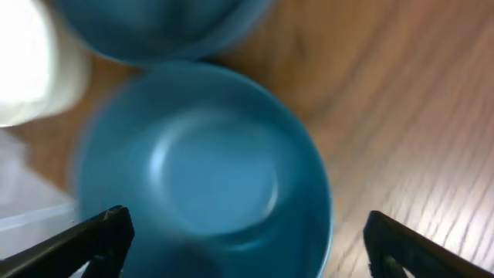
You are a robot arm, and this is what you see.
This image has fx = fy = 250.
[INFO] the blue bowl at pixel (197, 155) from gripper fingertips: 12.3 centimeters.
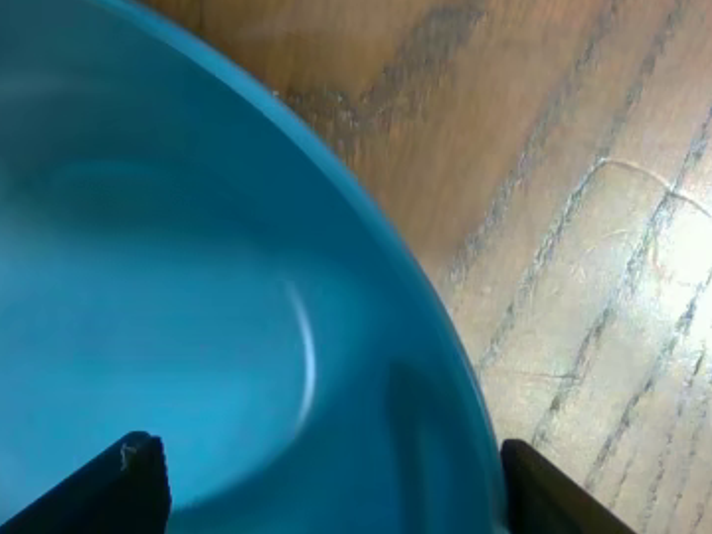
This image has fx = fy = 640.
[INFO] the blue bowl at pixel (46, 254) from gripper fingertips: 9.1 centimeters.
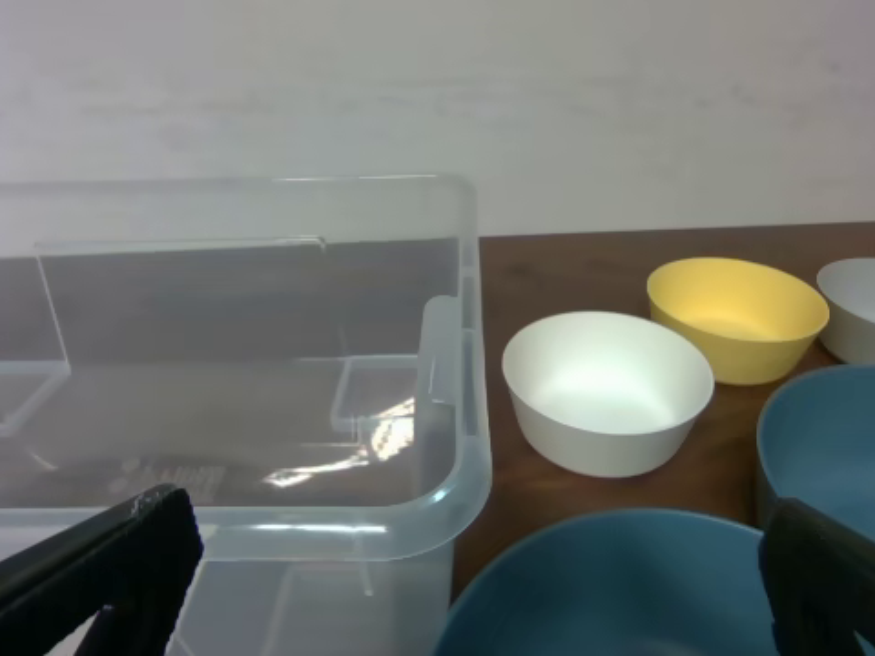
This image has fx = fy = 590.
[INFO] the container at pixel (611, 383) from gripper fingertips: 31.1 centimeters.
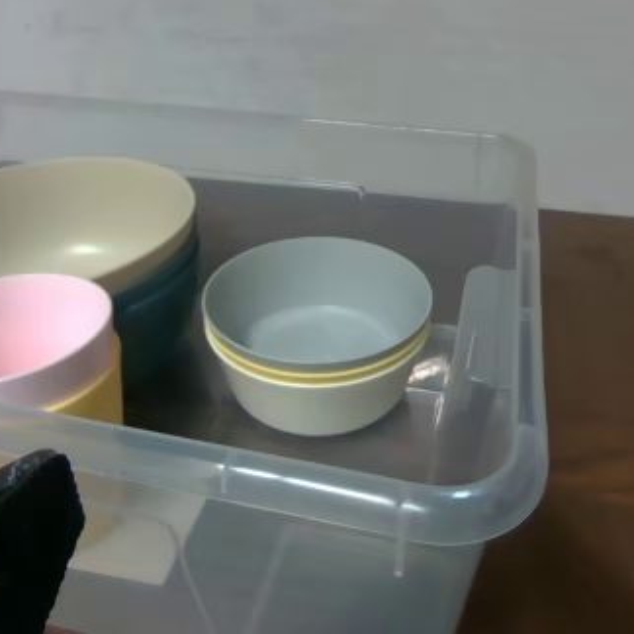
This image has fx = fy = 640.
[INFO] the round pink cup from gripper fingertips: 22.0 centimeters.
